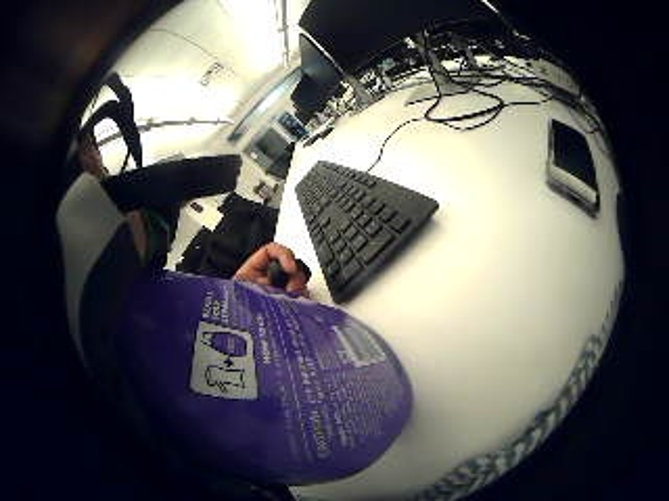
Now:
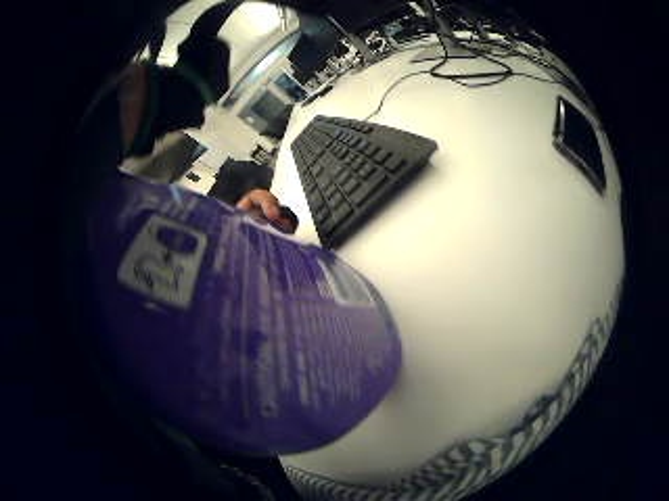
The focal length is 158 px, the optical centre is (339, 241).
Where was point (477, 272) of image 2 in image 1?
[475, 322]
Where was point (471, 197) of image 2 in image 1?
[469, 252]
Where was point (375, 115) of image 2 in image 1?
[376, 165]
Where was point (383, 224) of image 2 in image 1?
[391, 280]
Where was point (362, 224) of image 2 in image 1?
[371, 280]
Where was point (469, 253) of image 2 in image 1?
[468, 306]
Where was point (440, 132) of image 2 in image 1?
[438, 184]
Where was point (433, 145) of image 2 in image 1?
[434, 204]
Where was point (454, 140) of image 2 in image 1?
[452, 192]
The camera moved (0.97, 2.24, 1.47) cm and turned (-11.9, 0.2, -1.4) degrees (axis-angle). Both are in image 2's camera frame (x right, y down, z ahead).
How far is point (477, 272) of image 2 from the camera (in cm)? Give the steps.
In image 1: (475, 322)
Lens distortion: too large to triangulate
Depth ≈ 7.5 cm
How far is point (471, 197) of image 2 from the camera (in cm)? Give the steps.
In image 1: (469, 252)
Lens distortion: too large to triangulate
Depth ≈ 9.1 cm
